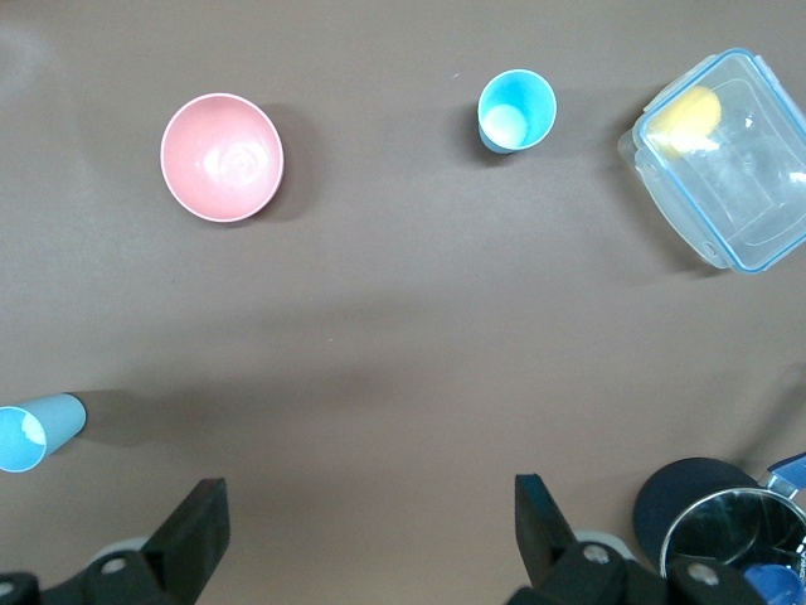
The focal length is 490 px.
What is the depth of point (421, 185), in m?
0.57
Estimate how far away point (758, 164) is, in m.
0.51
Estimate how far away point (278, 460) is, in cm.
61.7
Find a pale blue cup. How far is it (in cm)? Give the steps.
Pixel: (519, 101)
Edges: (516, 69), (516, 150)
Size in the image = 150 - 69 = 81 px
True size ≈ 9.1 cm
Depth = focal length × true size / size in the image = 490 × 9.1 / 81 = 55.0 cm
